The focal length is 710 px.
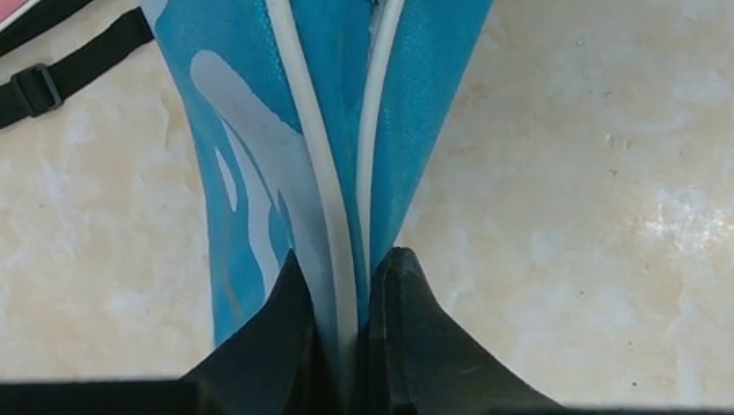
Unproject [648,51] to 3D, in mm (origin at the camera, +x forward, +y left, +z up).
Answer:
(270, -108, 60)

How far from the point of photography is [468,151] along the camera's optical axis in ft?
0.96

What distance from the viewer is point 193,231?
33.2 centimetres

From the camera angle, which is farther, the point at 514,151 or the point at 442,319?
the point at 514,151

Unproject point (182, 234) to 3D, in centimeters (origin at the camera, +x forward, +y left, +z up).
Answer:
(33.5, 8.8, -1.3)

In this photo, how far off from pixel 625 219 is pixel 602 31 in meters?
0.07

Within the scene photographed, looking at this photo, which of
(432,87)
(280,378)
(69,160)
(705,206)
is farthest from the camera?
(69,160)

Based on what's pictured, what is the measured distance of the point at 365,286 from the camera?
0.10 metres

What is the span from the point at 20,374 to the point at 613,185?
30.8 centimetres

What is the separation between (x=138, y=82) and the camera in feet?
1.10

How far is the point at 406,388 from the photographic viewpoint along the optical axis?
0.250 ft

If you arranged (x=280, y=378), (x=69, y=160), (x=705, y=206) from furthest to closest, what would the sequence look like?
1. (x=69, y=160)
2. (x=705, y=206)
3. (x=280, y=378)

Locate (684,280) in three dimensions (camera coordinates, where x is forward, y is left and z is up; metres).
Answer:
(0.272, -0.121, -0.028)

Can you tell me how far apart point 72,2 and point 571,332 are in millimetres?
273

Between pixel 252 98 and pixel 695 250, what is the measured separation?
22.5 cm

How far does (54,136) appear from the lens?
353 mm

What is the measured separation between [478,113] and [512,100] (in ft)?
0.05

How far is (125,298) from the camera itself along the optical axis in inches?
13.64

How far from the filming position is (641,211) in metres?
0.28

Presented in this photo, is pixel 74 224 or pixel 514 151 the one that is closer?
pixel 514 151

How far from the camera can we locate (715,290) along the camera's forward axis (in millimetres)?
270

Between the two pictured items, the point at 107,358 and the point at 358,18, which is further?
the point at 107,358

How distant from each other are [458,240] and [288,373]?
21.8cm
